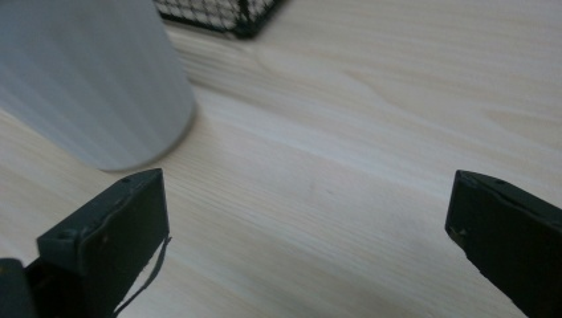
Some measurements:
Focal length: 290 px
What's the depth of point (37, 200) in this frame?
17.5 centimetres.

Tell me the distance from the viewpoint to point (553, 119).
17.3 centimetres.

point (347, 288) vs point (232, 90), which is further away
Point (232, 90).

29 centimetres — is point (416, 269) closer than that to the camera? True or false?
True.

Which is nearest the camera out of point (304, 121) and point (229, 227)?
Point (229, 227).

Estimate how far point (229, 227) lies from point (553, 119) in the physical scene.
20.2 centimetres.

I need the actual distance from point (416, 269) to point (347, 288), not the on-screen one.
3.5 centimetres.

